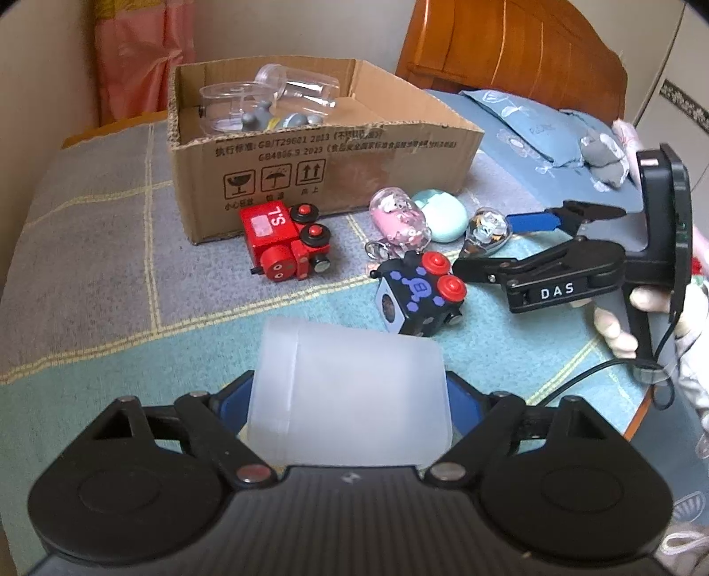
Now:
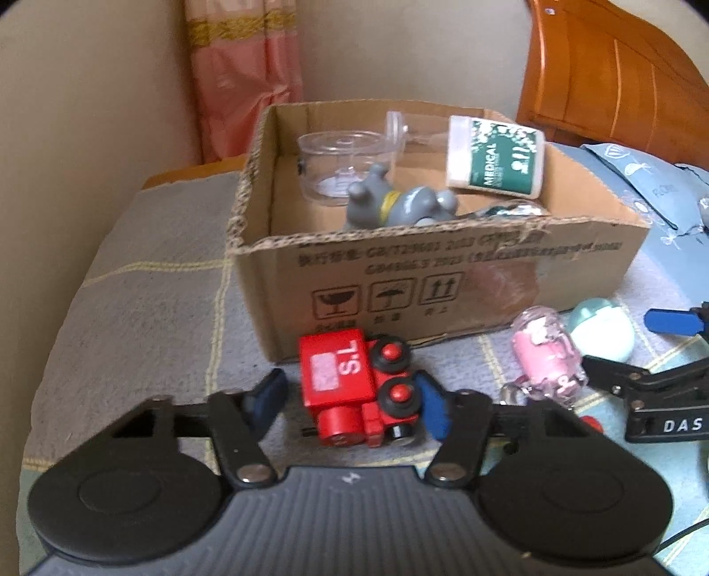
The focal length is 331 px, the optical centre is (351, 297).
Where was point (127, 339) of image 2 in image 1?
[74, 253]
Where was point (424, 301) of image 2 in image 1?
[300, 182]
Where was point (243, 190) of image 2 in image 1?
[173, 118]
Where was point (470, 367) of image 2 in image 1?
[341, 234]
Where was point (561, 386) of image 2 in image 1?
[410, 236]
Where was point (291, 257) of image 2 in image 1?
[211, 149]
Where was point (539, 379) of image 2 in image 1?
[393, 234]
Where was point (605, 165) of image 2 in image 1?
[482, 108]
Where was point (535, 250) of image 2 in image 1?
[377, 143]
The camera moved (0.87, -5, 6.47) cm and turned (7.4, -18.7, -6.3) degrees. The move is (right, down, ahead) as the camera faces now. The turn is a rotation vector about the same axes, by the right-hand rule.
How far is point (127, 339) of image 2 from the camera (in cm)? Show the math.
Match in image 1: (74, 253)
Lens distortion: too large to triangulate
Depth by eye ≈ 17.1 cm
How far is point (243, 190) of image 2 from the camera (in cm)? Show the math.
Match in image 1: (173, 118)
Lens distortion: too large to triangulate
Depth by eye ≈ 14.0 cm
